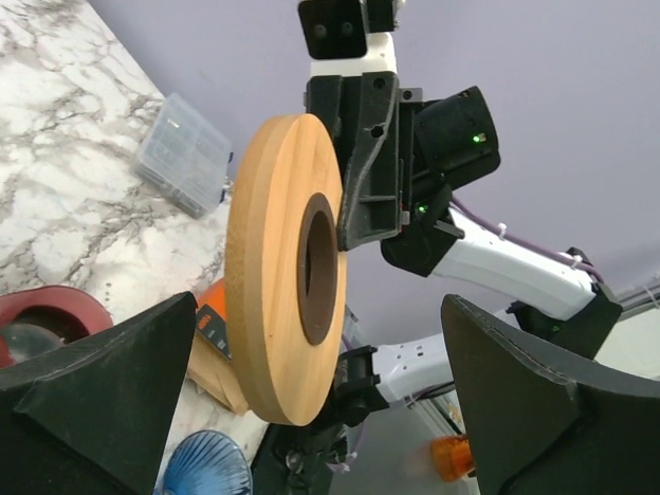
Camera distance of the spot at pixel (200, 150) in mm?
Answer:
694
which is deeper the spot at pixel (486, 266) or the spot at pixel (237, 266)
Answer:
spot at pixel (486, 266)
closer one? the spot at pixel (75, 170) / the spot at pixel (534, 222)
Answer:
spot at pixel (75, 170)
Let me know the depth of the spot at pixel (309, 6). In mm, please.
Answer:
255
What distance is the spot at pixel (308, 471) from the camera at in mm?
Answer:
565
